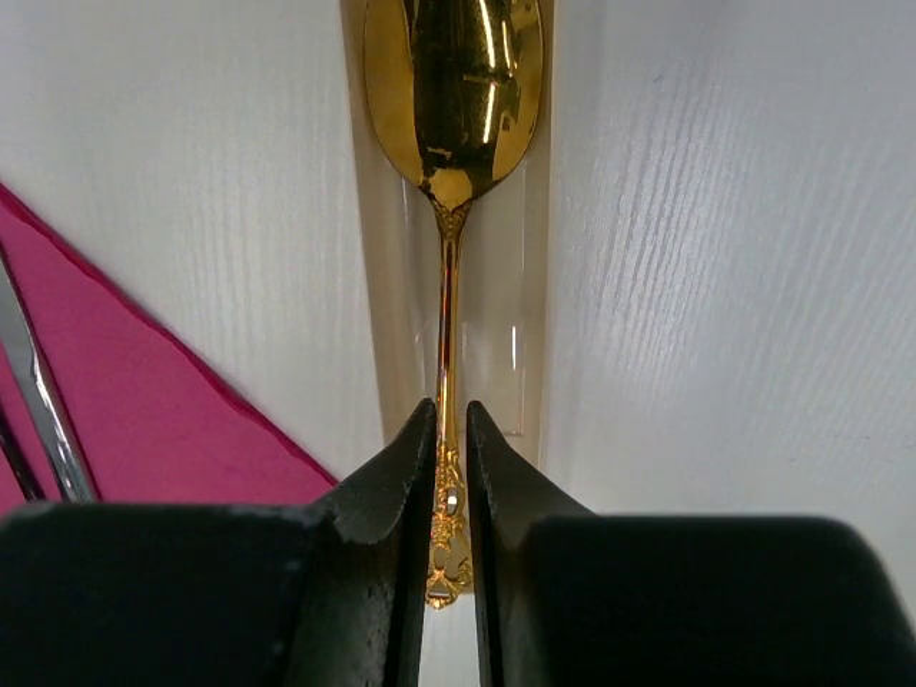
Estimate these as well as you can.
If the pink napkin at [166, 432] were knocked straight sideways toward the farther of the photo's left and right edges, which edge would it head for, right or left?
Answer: Right.
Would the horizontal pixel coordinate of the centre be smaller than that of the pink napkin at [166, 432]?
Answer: No.
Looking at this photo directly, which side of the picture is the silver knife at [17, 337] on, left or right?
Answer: Left.
